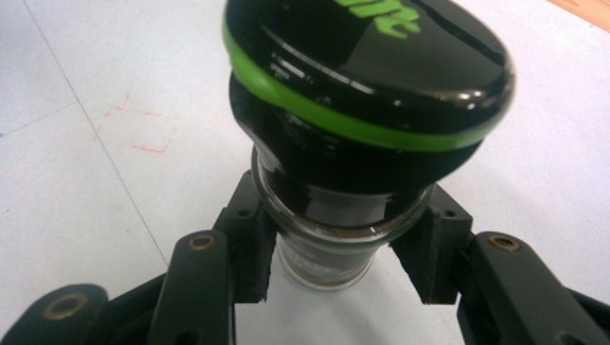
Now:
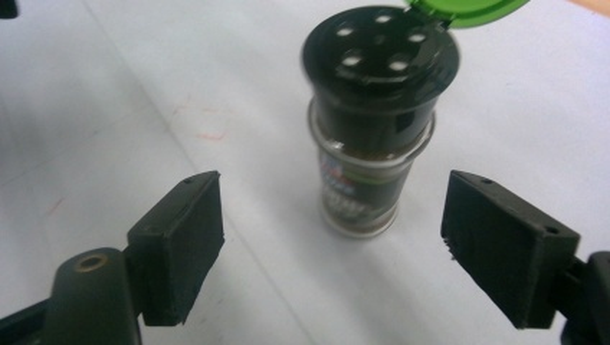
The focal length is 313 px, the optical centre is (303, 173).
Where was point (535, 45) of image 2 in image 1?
[532, 56]
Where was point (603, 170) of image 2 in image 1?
[605, 210]
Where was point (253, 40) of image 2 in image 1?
[212, 30]
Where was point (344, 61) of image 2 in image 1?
moved
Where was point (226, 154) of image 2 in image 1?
[168, 172]
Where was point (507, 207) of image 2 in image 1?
on the gripper
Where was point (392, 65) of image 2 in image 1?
moved
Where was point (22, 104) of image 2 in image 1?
out of view
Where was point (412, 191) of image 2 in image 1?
hidden
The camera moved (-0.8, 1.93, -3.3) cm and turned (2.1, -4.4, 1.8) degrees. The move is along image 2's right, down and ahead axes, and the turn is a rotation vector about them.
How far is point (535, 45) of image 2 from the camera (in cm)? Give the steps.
In image 1: (532, 56)
Lens distortion: small
Corrected for the turn = (532, 56) rotated by (-2.1, 4.4, -1.8) degrees = (564, 54)
Parallax in x = 564 - 535 = 29 px
Pixels from centre = 564 - 303 = 261 px
Depth = (focal length · move right - pixels from centre · move ahead) / parallax = (313 · (-0.8) - 261 · (-3.3)) / 29 = (-250.4 - (-861.3)) / 29 = 610.9 / 29 = 21.1 cm
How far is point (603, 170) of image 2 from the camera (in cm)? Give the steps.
In image 1: (605, 210)
Lens distortion: small
Corrected for the turn = (605, 210) rotated by (-2.1, 4.4, -1.8) degrees = (658, 215)
Parallax in x = 658 - 603 = 55 px
Pixels from centre = 658 - 303 = 355 px
Depth = (focal length · move right - pixels from centre · move ahead) / parallax = (313 · (-0.8) - 355 · (-3.3)) / 55 = (-250.4 - (-1171.5)) / 55 = 921.1 / 55 = 16.7 cm
